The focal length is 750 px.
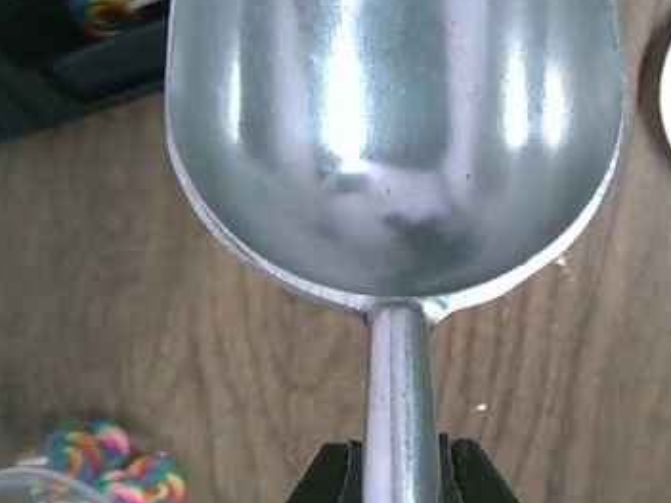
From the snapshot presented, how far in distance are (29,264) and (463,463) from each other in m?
0.29

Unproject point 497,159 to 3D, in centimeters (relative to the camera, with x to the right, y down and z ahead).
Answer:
(2.0, -1.1, 9.0)

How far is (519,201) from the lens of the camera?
3.45 inches

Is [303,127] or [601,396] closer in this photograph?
[303,127]

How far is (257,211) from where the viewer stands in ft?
0.29

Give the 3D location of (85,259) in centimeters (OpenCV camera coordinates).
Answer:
(-10.5, 0.3, 32.7)

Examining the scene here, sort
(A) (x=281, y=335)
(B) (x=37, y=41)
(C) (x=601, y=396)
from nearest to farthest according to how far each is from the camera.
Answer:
1. (B) (x=37, y=41)
2. (C) (x=601, y=396)
3. (A) (x=281, y=335)

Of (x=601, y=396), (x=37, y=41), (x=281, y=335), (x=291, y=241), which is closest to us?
(x=291, y=241)

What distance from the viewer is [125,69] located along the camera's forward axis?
0.843ft

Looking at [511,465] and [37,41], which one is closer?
[37,41]

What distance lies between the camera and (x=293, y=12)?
0.10 m

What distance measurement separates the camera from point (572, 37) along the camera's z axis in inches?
3.53

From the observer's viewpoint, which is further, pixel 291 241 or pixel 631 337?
pixel 631 337

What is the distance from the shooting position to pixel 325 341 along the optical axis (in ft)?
1.02

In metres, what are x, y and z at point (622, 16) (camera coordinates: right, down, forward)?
(0.104, -0.085, 0.259)

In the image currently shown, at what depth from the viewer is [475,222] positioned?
0.09m

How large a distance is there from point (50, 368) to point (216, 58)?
0.920ft

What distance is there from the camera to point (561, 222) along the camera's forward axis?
0.277ft

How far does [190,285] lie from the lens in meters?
0.32

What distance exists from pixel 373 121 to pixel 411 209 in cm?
1.2

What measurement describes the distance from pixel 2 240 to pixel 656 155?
271mm

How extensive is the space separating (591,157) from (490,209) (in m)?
0.01

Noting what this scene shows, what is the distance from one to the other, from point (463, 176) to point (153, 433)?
0.28m
